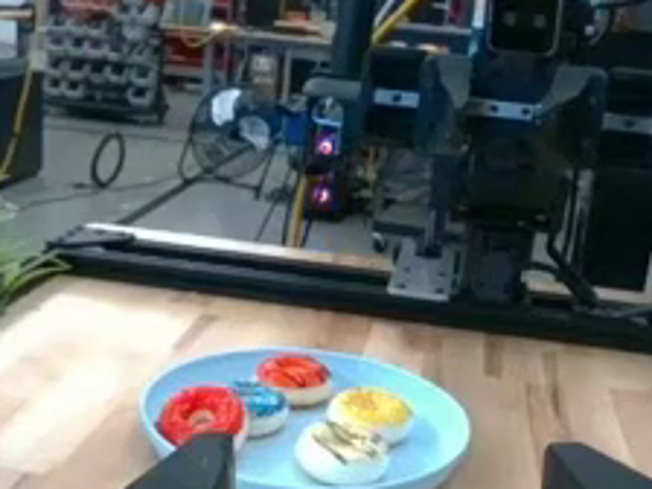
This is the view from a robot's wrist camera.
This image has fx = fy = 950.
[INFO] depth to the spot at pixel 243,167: 462.5 cm
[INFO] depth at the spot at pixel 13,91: 424.0 cm
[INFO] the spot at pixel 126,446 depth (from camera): 57.0 cm
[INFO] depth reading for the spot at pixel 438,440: 58.7 cm
